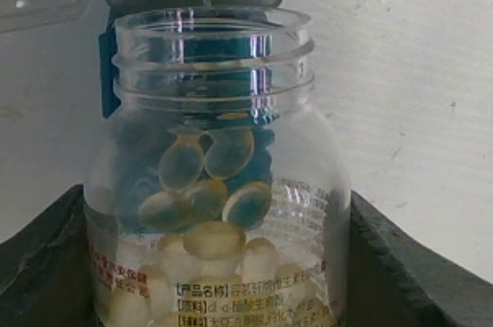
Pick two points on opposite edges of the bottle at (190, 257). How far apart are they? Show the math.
Real size ≈ 4.5 cm
Endpoints: (90, 257), (346, 257)
Size in the image = 346 - 90 = 256 px
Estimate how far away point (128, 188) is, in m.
0.104
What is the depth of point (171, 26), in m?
0.107
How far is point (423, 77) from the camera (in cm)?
17.8
